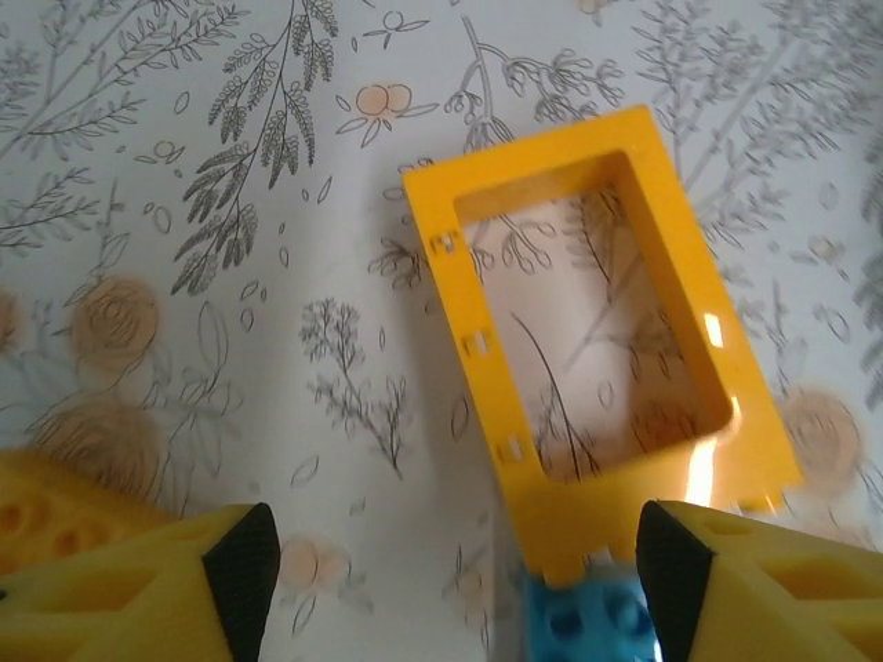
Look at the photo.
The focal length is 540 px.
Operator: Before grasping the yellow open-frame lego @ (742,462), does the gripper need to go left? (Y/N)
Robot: N.
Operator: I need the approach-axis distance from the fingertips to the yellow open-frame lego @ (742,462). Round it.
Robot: 2 centimetres in the pointing direction.
